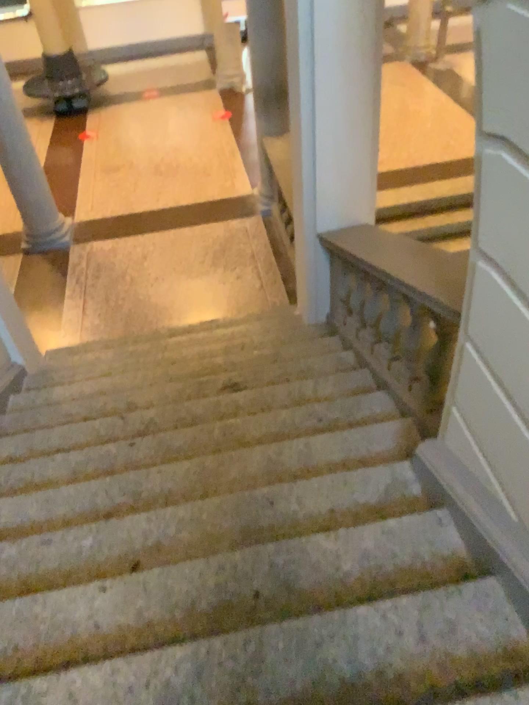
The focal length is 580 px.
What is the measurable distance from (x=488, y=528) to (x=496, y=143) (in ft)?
3.67

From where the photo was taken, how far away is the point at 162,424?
332cm

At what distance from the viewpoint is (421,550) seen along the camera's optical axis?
77.8 inches

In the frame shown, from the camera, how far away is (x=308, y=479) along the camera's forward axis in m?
2.53

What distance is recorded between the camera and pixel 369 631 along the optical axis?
1657 millimetres

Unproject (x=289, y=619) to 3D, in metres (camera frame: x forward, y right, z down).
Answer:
(1.81, 0.08, 0.85)

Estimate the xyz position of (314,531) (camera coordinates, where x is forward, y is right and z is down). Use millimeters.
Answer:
(2178, 190, 696)

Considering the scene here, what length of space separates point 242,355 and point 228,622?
2.58 metres

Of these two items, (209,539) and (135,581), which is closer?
(135,581)

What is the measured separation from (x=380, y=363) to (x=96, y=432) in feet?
5.63

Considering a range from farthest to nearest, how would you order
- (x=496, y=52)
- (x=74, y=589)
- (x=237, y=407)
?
(x=237, y=407) > (x=74, y=589) > (x=496, y=52)

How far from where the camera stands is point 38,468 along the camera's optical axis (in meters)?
3.01

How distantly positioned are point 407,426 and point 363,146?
5.98 ft

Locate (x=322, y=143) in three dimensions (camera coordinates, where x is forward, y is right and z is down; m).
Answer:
(3.52, 0.36, -1.22)

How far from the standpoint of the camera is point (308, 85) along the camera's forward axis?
130 inches

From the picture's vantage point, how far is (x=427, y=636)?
5.32 feet

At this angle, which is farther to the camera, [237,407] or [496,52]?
[237,407]

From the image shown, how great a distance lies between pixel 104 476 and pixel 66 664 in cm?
109

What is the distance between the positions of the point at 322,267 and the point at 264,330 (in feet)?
2.84

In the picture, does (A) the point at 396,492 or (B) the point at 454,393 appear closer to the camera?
(B) the point at 454,393

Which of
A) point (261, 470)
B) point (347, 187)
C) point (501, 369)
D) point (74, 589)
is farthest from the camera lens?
point (347, 187)

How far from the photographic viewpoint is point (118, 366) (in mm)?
4488

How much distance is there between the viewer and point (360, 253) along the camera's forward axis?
123 inches
